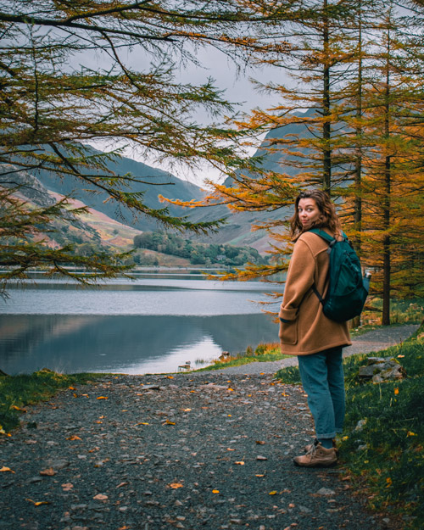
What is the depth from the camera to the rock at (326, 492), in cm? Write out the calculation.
Edge pixels: (317, 490), (335, 494)
True size across the line of sight ≈ 12.2 cm
Size in pixels = √((335 - 317)² + (494 - 490)²) = 18 px
Focal length ≈ 440 px
Distance from the camera = focal length × true size / size in pixels = 440 × 12.2 / 18 = 298.2 cm
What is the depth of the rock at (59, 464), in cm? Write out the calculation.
Edge pixels: (46, 464), (69, 464)
True size across the line of sight ≈ 18.4 cm
Size in pixels = 69 - 46 = 23 px
Distance from the camera = focal length × true size / size in pixels = 440 × 18.4 / 23 = 352.0 cm
